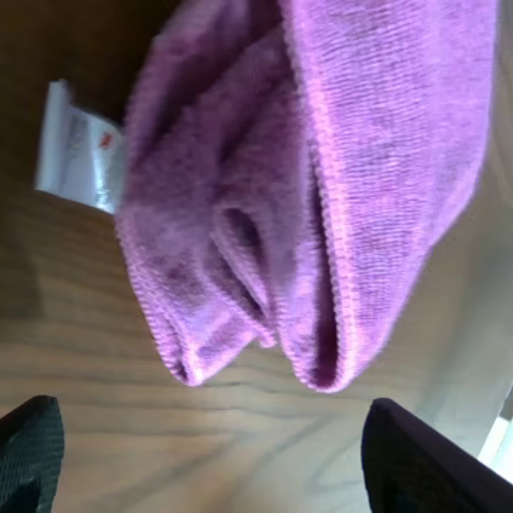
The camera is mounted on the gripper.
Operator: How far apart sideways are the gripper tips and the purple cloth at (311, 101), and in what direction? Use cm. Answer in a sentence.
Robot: It comes to 2.4 centimetres right.
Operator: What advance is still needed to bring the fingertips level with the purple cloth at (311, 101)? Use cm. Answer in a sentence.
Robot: It's 3.7 centimetres.
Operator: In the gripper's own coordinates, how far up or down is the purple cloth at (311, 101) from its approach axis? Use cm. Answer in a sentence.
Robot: Shift 5.8 centimetres up to line up.
